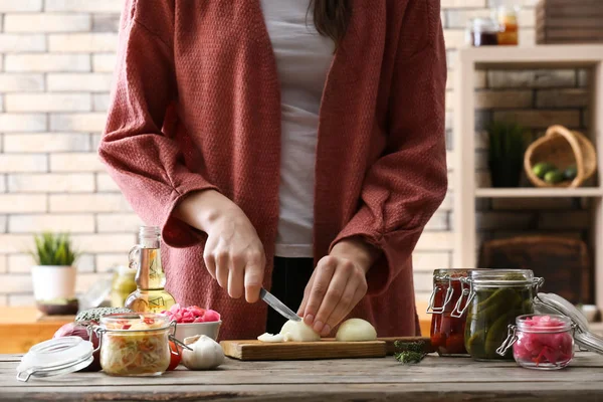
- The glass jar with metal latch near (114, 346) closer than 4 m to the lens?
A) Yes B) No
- A
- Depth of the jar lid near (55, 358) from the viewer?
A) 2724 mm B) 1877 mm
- B
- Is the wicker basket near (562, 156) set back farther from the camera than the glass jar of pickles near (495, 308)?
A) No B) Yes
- B
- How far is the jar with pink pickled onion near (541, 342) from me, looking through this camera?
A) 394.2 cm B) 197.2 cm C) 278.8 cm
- B
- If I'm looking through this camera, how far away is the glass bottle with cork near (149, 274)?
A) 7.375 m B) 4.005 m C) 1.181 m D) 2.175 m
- D
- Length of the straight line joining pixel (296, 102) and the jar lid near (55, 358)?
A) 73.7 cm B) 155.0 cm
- A
